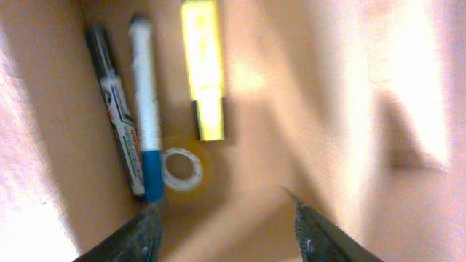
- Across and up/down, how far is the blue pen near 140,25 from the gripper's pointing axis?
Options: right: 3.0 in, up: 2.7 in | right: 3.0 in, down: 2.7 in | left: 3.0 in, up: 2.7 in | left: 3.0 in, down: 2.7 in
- left: 3.0 in, up: 2.7 in
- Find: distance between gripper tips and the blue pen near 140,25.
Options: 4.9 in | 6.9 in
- 6.9 in
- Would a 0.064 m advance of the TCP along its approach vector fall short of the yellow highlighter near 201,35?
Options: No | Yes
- Yes
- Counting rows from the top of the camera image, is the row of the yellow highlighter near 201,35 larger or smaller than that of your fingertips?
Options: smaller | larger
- smaller
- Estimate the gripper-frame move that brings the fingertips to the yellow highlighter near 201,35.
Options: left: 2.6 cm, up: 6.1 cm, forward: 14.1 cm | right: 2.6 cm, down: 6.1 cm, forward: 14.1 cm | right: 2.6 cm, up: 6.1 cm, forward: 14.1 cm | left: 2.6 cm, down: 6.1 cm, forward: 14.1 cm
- left: 2.6 cm, up: 6.1 cm, forward: 14.1 cm
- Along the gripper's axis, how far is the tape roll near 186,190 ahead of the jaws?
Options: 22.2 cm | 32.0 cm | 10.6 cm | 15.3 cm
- 10.6 cm
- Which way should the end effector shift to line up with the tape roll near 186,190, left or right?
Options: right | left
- left
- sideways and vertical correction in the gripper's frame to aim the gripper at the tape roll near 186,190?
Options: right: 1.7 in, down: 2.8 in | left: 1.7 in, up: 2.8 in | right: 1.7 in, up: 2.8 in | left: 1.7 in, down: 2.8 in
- left: 1.7 in, down: 2.8 in
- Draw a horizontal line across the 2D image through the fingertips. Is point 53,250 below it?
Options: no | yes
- yes
